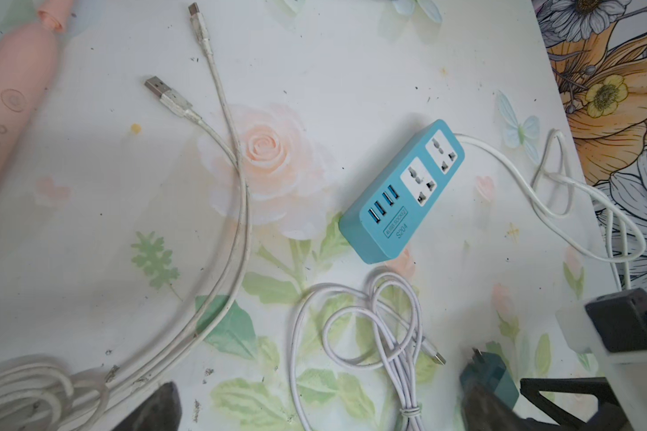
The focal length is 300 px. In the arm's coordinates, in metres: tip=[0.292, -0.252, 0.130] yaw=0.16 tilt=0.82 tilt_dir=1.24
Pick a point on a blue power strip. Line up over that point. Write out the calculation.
Blue power strip: pixel (403, 190)
Spot straight below the gripper: (242, 350)
Offset right in the image ~ 0.129 m
Offset up in the image ~ 0.122 m
Image right, in the arm's axes = (cos(yaw), sin(yaw)) = (cos(0.16), sin(0.16)) = (0.987, 0.159)
Image up, in the arm's axes = (-sin(yaw), cos(yaw)) = (-0.159, 0.987)
Move = offset right * image right + offset up * image up = 0.129 * (0.987, 0.159) + 0.122 * (-0.159, 0.987) = (0.108, 0.141) m
New position = tip + move = (0.292, -0.252) + (0.108, 0.141) = (0.400, -0.111) m
Length of the move = sqrt(0.108**2 + 0.141**2) = 0.178 m
Already lined up (within 0.02 m)? 0.178 >= 0.02, so no
